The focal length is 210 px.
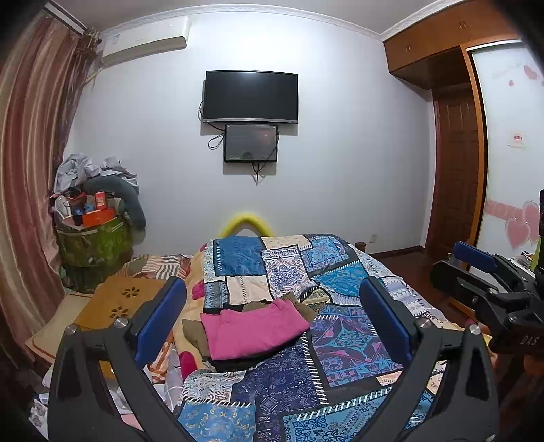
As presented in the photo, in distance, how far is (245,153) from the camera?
1.521 m

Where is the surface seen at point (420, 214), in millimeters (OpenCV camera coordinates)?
(1845, -65, 2142)

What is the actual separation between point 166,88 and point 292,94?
1055 mm

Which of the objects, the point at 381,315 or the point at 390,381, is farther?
the point at 390,381

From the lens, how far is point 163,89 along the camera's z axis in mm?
1316

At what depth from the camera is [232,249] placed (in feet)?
2.982

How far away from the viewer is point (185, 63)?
1.292 metres

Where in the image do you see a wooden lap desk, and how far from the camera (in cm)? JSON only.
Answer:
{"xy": [119, 303], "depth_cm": 57.6}

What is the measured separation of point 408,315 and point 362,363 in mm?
369

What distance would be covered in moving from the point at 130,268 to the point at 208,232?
0.841 m

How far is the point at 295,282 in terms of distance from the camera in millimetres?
811

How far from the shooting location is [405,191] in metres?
2.002

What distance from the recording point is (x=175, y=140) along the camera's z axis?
1458 millimetres

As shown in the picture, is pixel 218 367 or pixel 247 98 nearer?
pixel 218 367

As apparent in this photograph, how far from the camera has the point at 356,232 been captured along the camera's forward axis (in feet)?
6.494

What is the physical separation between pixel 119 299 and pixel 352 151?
78.42 inches

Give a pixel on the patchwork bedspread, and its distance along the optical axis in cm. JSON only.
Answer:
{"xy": [340, 357], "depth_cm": 35.5}

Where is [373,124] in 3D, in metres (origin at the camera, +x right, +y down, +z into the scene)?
(0.993, -0.938, 1.739)

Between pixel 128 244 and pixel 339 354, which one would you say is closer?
pixel 339 354

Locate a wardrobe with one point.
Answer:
(452,163)
